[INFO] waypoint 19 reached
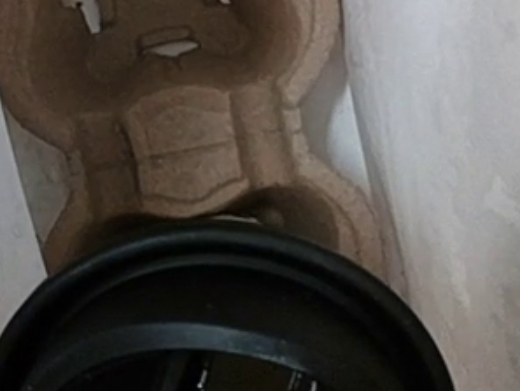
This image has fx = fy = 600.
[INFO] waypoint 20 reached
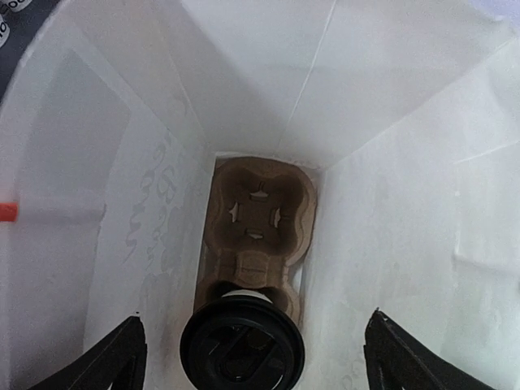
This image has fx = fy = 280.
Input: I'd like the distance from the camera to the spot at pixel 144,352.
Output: around 9.0 cm
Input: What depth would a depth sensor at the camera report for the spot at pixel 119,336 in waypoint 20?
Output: around 7.6 cm
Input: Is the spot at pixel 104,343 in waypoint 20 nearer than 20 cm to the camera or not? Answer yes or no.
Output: yes
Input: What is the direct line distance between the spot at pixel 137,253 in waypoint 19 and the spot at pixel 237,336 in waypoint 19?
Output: around 2.1 cm
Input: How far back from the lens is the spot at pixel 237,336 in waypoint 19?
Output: around 8.0 cm
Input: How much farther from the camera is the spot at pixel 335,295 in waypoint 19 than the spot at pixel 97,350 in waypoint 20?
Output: 2.6 cm
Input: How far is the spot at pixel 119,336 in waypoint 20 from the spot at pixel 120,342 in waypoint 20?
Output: around 0.2 cm
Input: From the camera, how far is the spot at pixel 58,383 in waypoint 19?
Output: around 8.0 cm
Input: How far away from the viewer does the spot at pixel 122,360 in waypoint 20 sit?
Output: around 7.3 cm
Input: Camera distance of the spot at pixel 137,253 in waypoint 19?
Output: around 9.0 cm
